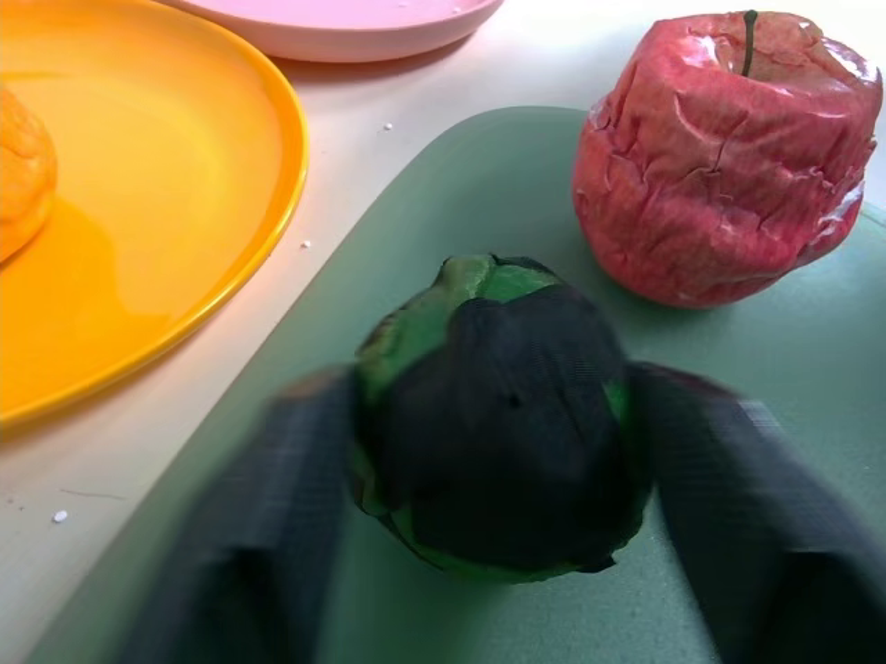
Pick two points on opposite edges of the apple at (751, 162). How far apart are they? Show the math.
Physical span ≈ 6.9 cm
Opposite edges: (582, 135), (863, 181)
Span in pixels = sqrt((863 - 582)^2 + (181 - 135)^2) = 285 px
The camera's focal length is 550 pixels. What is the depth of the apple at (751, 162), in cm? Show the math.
Depth = focal length * physical span / span in pixels = 550 * 6.9 / 285 = 13.3 cm
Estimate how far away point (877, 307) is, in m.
0.18
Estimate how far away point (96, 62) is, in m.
0.21
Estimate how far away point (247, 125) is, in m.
0.20
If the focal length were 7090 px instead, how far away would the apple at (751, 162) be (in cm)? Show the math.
Depth = focal length * physical span / span in pixels = 7090 * 6.9 / 285 = 171.7 cm
